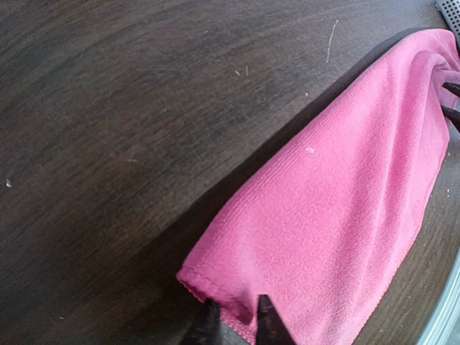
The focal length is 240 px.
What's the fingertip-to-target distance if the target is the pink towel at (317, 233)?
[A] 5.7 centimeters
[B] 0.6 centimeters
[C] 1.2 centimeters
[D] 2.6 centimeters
[A]
